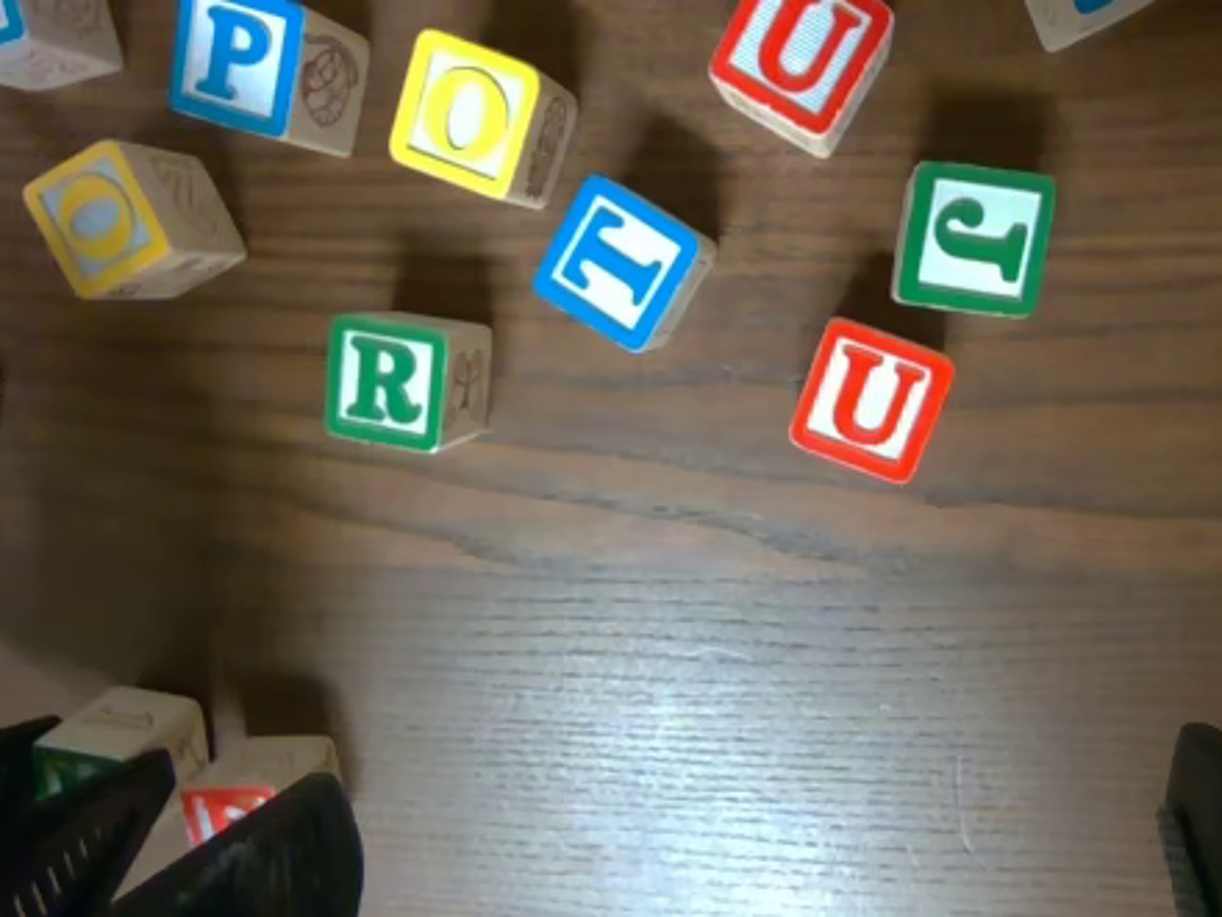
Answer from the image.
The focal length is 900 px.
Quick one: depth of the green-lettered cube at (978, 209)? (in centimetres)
around 19 cm

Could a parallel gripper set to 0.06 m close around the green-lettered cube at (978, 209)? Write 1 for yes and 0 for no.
1

